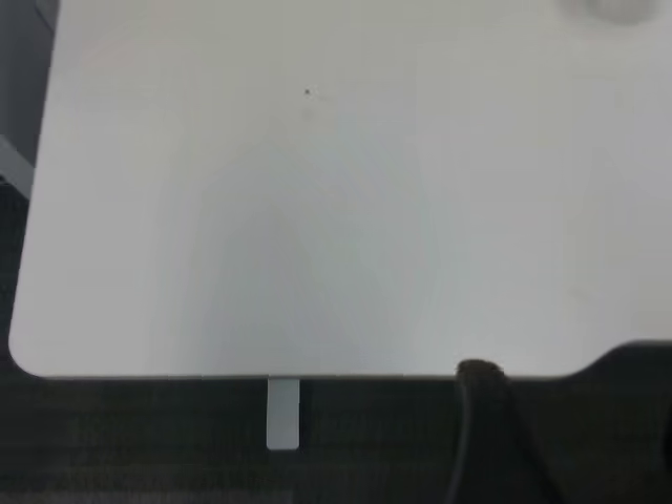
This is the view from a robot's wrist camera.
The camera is 0.476 m above the work surface.
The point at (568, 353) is 0.000 m above the work surface.
